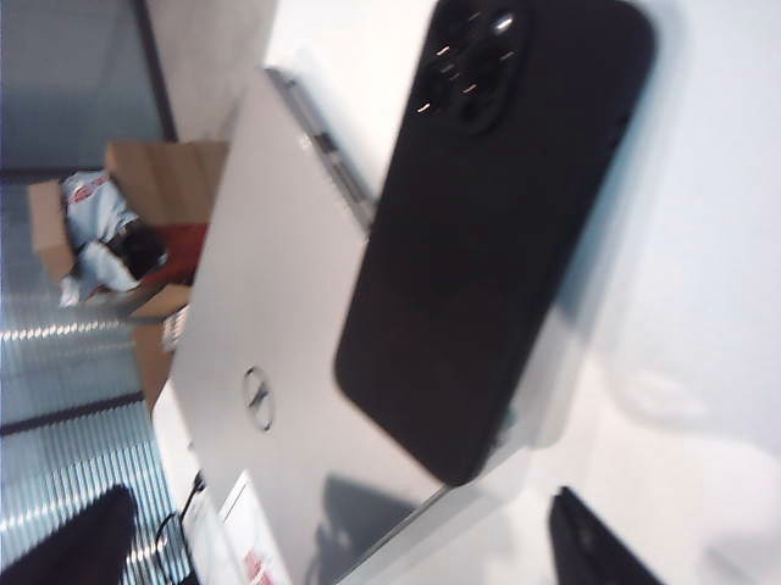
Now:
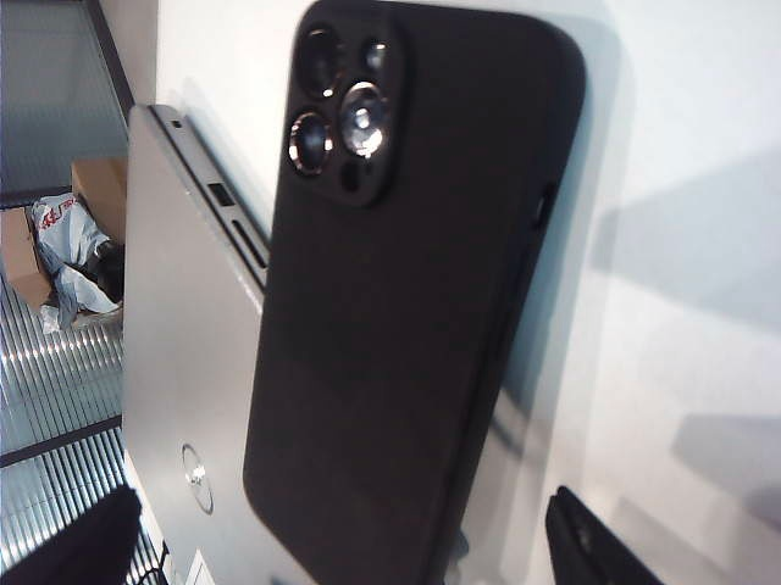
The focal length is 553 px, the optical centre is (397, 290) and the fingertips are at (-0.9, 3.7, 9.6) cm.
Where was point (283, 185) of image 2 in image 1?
[405, 121]
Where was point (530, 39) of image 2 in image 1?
[622, 12]
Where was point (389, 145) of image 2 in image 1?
[507, 87]
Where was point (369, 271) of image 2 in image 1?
[474, 184]
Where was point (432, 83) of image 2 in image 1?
[546, 43]
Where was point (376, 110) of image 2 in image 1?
[498, 62]
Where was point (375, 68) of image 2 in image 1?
[502, 32]
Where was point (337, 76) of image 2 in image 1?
[469, 37]
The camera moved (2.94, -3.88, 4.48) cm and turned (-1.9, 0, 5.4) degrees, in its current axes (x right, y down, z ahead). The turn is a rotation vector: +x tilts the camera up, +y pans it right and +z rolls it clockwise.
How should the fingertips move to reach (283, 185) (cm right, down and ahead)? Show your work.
Same point in image 1: (405, 121)
Lens distortion: small
Corrected for the turn = (405, 121) rotated by (1.9, 0, -5.4) degrees = (388, 101)
Parallax in x = 388 − 283 = 105 px
Pixels from centre = 388 − 397 = -9 px
Depth = (focal length × move right − pixels from centre × move ahead) / parallax = (553 × 2.94 − (-9) × 4.48) / 105 = (1625.82 − (-40.32)) / 105 = 1666.14 / 105 = 15.9 cm
Right of the camera = (x − centre x) × depth / focal length = (283 − 397) × 15.9 / 553 = -3.3 cm
Down from the camera = (y − centre y) × depth / focal length = (185 − 290) × 15.9 / 553 = -3.0 cm
Offset = (right, down, depth) − fingertips = (-3.3, -3.0, 15.9) − (-0.9, 3.7, 9.6) = (-2.4, -6.7, 6.3) cm
Is that point where the fingertips would close? no
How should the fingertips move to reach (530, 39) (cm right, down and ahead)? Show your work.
Same point in image 1: (622, 12)
Lens distortion: small
Corrected for the turn = (622, 12) rotated by (1.9, 0, -5.4) degrees = (598, -32)
Parallax in y = -32 − 39 = -71 px
Pixels from centre = -32 − 290 = -322 px
Depth = (focal length × move down − pixels from centre × move ahead) / parallax = (553 × (-3.88) − (-322) × 4.48) / (-71) = (-2145.64 − (-1442.56)) / (-71) = -703.08 / (-71) = 9.9 cm
Right of the camera = (x − centre x) × depth / focal length = (530 − 397) × 9.9 / 553 = 2.4 cm
Down from the camera = (y − centre y) × depth / focal length = (39 − 290) × 9.9 / 553 = -4.5 cm
Offset = (right, down, depth) − fingertips = (2.4, -4.5, 9.9) − (-0.9, 3.7, 9.6) = (3.3, -8.2, 0.3) cm
Is that point where the fingertips would close? no
